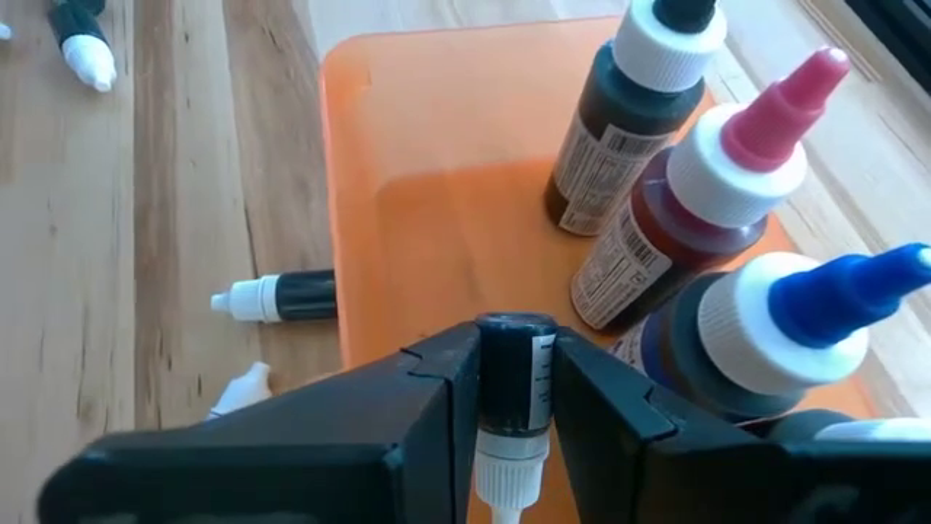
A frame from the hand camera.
The axial distance from the jaws to the red-labelled bottle located at (713, 184) is 0.011 m.
The white cap located at (774, 366) sits 0.051 m from the gripper's fingertips.
In the gripper's camera frame, the direction toward the red-labelled bottle located at (713, 184) is up.
